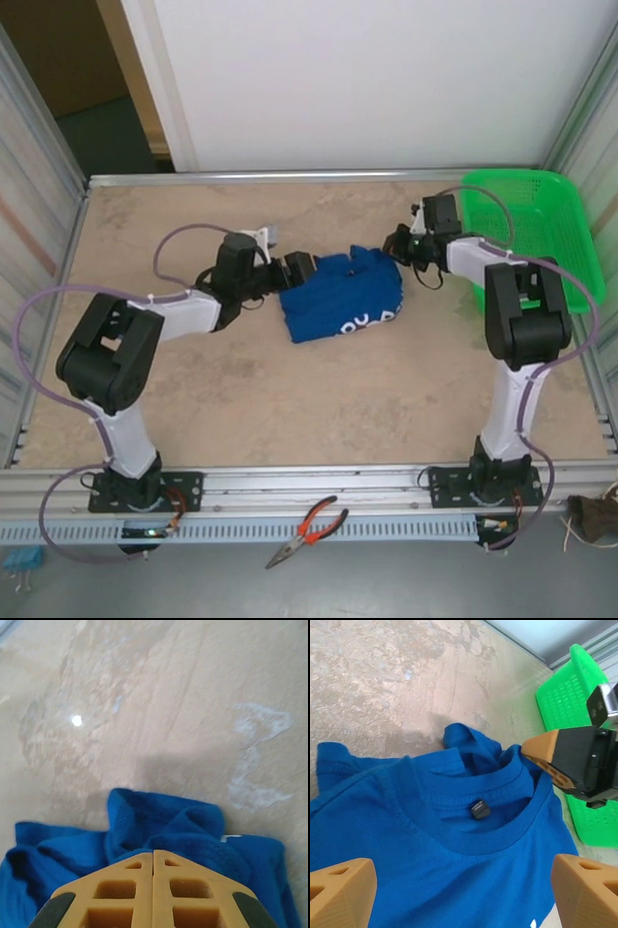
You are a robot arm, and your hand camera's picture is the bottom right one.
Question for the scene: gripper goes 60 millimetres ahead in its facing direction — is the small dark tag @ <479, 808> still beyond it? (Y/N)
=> Y
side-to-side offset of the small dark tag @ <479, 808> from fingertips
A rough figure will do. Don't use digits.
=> sixteen millimetres to the right
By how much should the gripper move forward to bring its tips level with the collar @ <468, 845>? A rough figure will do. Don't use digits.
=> seventy-nine millimetres
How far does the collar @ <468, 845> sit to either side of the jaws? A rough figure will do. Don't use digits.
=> six millimetres to the right
